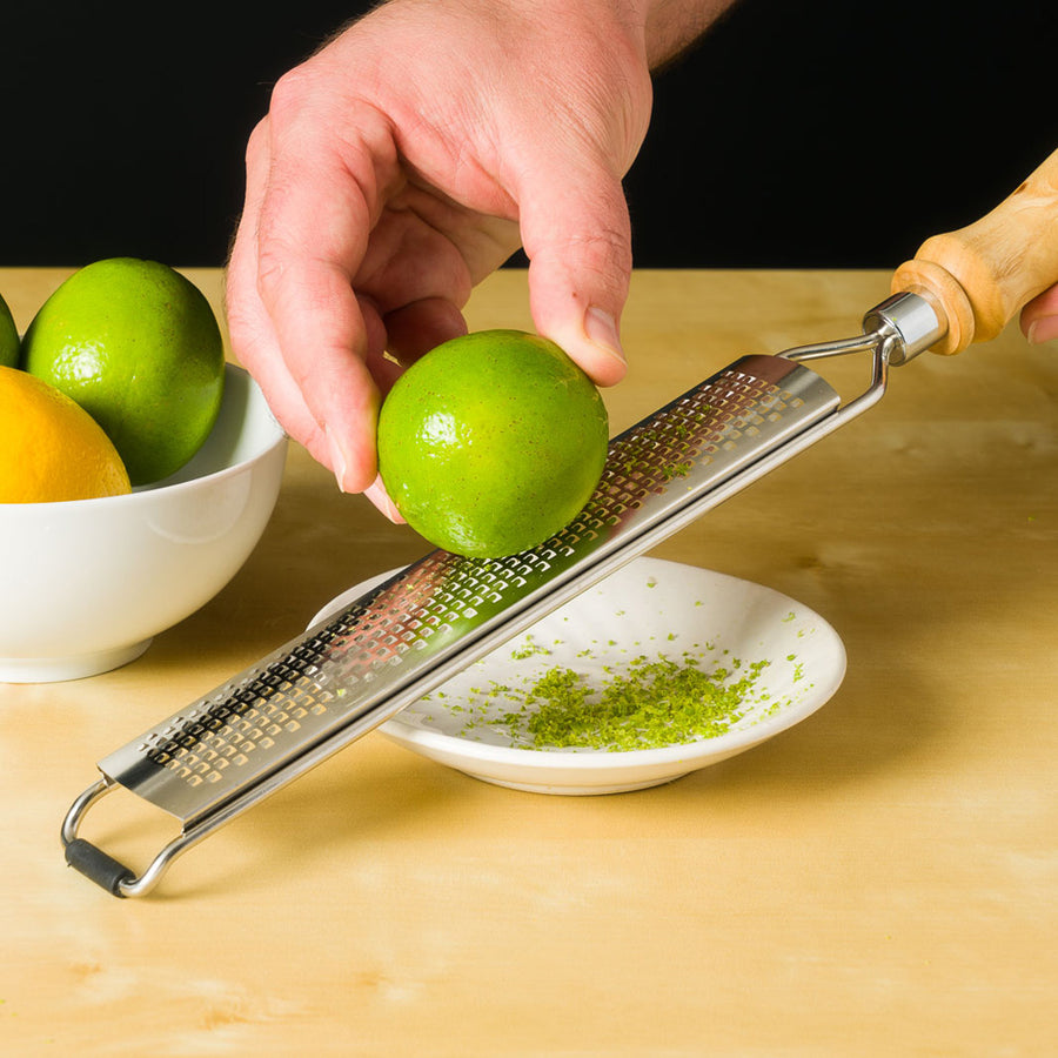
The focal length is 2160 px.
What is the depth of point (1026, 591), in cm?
65.8
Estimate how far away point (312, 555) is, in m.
0.683
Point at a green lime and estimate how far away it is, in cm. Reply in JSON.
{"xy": [491, 443], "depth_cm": 52.3}
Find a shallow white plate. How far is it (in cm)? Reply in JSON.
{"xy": [608, 648], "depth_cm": 61.5}
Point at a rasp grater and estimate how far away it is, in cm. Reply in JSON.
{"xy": [462, 604], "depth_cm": 55.5}
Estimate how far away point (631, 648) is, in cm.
61.5
